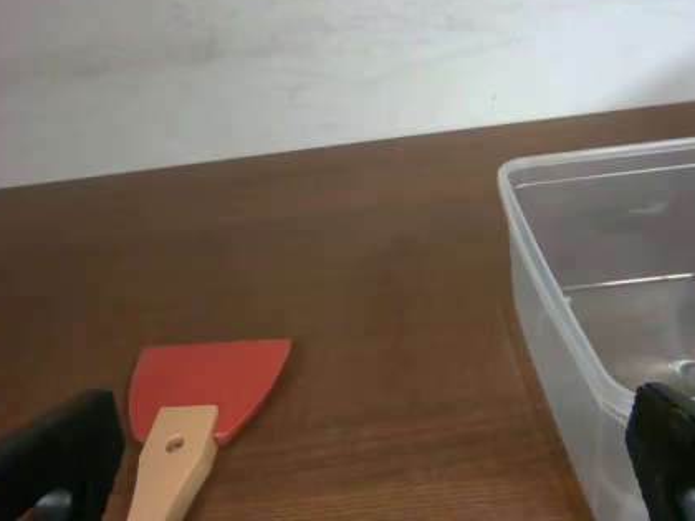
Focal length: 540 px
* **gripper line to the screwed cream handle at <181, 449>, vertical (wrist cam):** Down by 15.1 cm.
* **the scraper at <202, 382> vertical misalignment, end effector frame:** Down by 14.8 cm.
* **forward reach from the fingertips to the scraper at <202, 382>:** 16.9 cm.
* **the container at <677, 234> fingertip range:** 31.8 cm.
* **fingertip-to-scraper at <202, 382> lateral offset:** Left by 10.3 cm.
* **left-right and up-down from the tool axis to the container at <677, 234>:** Right by 19.3 cm, down by 8.5 cm.
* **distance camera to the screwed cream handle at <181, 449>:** 27.3 cm.
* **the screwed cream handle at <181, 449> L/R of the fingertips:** Left.
